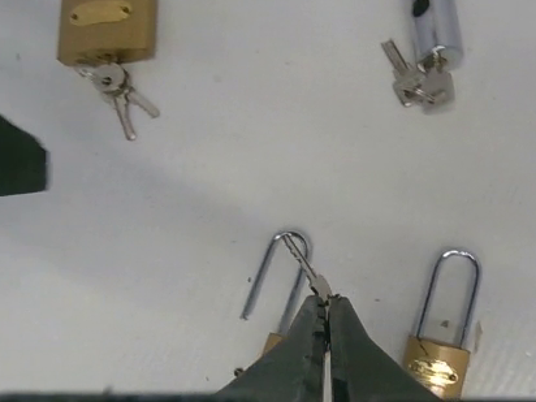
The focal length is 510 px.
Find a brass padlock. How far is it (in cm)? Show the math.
Position in the image: (437, 363)
Endpoints: (420, 315), (470, 329)
Span in pixels = sqrt((470 - 420)**2 + (329 - 315)**2) = 52 px
Physical span ~ 2.5 cm
Depth = focal length * physical span / span in pixels = 510 * 2.5 / 52 = 24.5 cm
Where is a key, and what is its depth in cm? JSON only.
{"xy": [113, 82], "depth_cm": 29.0}
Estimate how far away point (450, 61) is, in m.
0.260
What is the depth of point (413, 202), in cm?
26.0
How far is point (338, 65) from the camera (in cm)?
27.9
